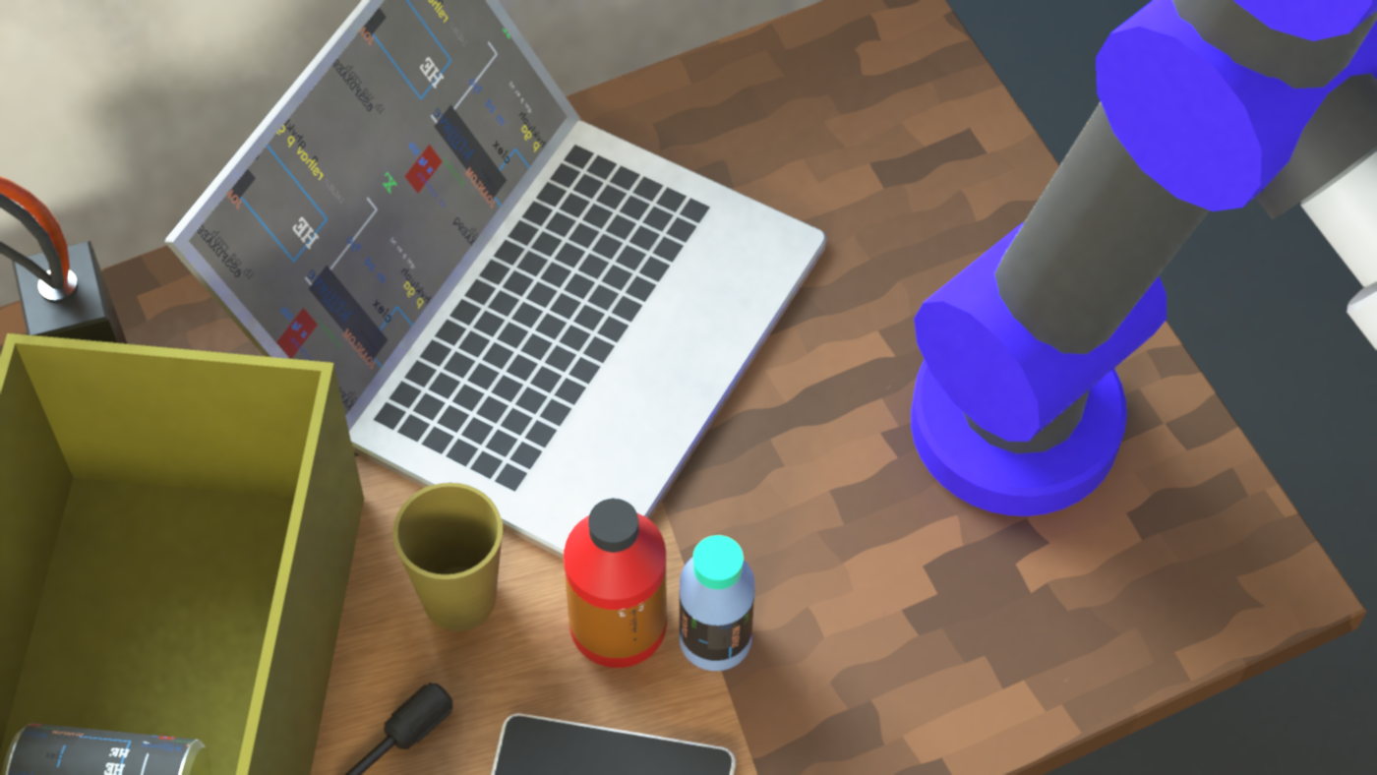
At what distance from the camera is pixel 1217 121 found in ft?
3.87

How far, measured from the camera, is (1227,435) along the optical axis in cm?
164.4

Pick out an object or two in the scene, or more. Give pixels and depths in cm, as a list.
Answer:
- screwdriver (410,723): 150.8 cm

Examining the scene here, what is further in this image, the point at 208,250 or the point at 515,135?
the point at 515,135

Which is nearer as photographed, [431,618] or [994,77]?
[431,618]

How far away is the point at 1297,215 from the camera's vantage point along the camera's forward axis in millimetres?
2706

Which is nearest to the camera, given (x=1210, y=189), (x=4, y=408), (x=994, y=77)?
(x=1210, y=189)

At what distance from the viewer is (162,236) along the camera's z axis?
6.233 ft

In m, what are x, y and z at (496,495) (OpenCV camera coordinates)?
(-0.126, 0.071, 1.603)

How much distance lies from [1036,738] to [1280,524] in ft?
0.75

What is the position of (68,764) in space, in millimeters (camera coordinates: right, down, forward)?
(-364, 221, 1435)

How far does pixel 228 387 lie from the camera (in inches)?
58.87

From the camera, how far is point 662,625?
1.54 metres

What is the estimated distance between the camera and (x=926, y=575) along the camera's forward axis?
1588 mm

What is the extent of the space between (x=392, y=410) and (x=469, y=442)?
5.7 centimetres

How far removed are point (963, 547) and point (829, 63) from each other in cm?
40.9

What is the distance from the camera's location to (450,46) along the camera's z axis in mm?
1671

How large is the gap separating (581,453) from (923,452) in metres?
0.23
